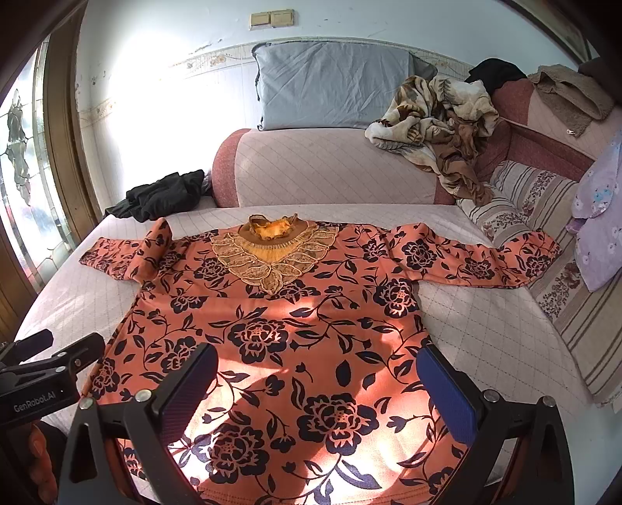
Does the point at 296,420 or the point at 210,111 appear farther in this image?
the point at 210,111

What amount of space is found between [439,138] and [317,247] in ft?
1.834

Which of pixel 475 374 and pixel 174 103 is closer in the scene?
pixel 475 374

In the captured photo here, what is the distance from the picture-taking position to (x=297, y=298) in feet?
1.080

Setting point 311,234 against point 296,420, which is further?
point 311,234

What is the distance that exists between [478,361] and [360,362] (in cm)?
16.6

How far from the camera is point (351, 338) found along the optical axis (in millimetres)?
286

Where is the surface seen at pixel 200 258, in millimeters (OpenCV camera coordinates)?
(-234, -31, 447)

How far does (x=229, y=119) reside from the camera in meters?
0.779

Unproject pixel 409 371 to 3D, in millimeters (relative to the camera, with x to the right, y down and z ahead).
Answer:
(111, 116, 250)

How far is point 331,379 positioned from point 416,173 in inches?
25.73

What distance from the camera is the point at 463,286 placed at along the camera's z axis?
0.371m

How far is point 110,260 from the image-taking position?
44.3cm

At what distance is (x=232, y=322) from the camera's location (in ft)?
0.984

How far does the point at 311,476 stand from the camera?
162 mm

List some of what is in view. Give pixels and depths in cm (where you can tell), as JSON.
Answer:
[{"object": "crumpled brown blanket", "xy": [439, 116], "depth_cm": 61.7}, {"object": "lilac garment", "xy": [599, 217]}, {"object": "grey pillow", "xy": [331, 85], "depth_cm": 62.2}, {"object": "pink bolster", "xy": [331, 166], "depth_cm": 64.8}]

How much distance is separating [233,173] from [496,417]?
758mm

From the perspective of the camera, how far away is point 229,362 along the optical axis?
26.1 centimetres
